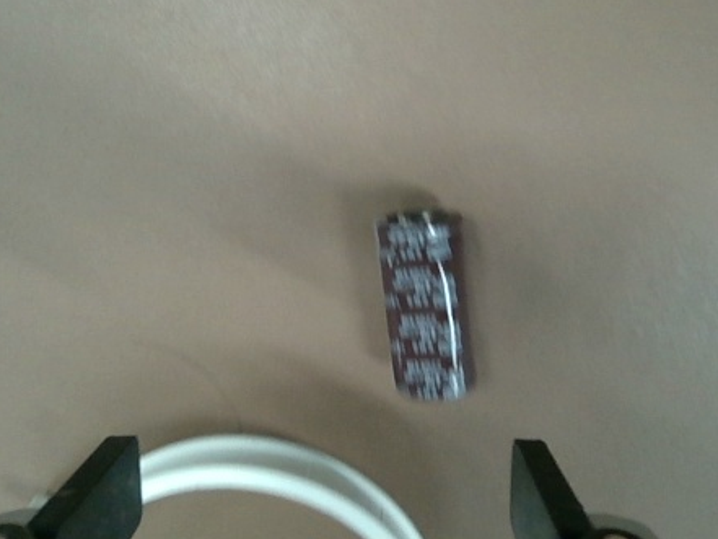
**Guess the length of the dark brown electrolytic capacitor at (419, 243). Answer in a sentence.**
The overall length of the dark brown electrolytic capacitor at (419, 243) works out to 6.3 cm.

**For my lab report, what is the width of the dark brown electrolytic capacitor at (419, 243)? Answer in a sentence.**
In reality, the dark brown electrolytic capacitor at (419, 243) is 2.6 cm wide.

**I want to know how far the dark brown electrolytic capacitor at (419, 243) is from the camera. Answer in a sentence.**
The dark brown electrolytic capacitor at (419, 243) sits 20.6 cm from the camera.

